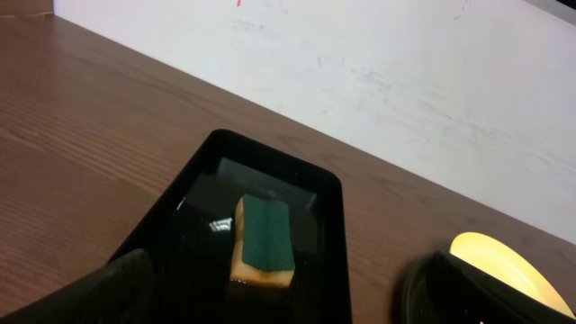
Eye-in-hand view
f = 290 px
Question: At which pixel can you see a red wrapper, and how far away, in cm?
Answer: I don't see the red wrapper anywhere in the frame.

Question: The white wall at column 406, row 81 is how far from pixel column 361, row 273, in cm? Reply in plain English.
Answer: About 37.8 cm apart.

Question: ok so pixel column 362, row 292 and pixel column 422, row 163, which one is further away from the camera in this shot
Reply in plain English.
Answer: Pixel column 422, row 163, by depth.

Question: Tell me which of pixel column 279, row 300 and pixel column 427, row 248 sits nearer to the lens. Reply in plain English.
Answer: Pixel column 279, row 300 is nearer the lens.

